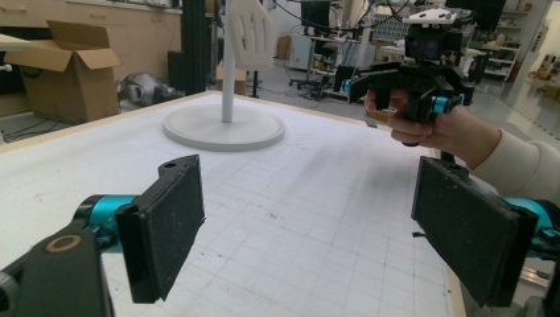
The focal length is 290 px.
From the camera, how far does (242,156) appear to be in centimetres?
40.8

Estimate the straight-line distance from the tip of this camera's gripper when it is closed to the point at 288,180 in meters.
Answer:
0.249

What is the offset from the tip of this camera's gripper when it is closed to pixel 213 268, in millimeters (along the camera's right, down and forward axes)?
(-62, 79, 109)

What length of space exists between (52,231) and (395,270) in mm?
292

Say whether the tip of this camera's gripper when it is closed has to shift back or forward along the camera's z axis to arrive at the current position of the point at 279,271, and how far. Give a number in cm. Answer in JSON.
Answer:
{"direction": "forward", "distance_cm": 11.4}

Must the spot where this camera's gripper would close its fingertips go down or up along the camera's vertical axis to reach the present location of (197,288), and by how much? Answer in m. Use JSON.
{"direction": "down", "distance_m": 0.086}

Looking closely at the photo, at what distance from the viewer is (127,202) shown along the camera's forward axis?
76 mm

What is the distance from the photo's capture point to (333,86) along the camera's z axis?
11.872 feet

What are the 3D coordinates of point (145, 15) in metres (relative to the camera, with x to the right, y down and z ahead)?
(-1.325, -1.415, 2.809)

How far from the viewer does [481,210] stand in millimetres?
71

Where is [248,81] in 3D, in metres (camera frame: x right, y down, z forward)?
(-0.332, -0.823, 3.054)

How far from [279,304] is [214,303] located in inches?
1.77

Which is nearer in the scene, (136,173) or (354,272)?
(354,272)

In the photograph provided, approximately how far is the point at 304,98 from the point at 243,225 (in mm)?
3188

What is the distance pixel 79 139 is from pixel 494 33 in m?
6.232

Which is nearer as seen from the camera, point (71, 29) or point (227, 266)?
point (227, 266)

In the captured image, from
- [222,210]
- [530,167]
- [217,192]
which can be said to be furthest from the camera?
[530,167]

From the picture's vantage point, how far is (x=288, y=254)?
245 millimetres

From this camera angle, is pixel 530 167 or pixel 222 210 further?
pixel 530 167

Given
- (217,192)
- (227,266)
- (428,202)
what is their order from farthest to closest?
(217,192) > (227,266) > (428,202)

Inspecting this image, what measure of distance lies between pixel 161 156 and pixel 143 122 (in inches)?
5.72

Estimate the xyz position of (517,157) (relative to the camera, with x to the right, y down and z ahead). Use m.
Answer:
(0.305, -0.001, 0.366)

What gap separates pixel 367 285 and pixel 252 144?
262 millimetres

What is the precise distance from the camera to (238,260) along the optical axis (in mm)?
233

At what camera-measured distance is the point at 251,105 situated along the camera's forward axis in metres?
0.667

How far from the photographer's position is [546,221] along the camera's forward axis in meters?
0.070

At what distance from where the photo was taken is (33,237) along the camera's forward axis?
233 millimetres
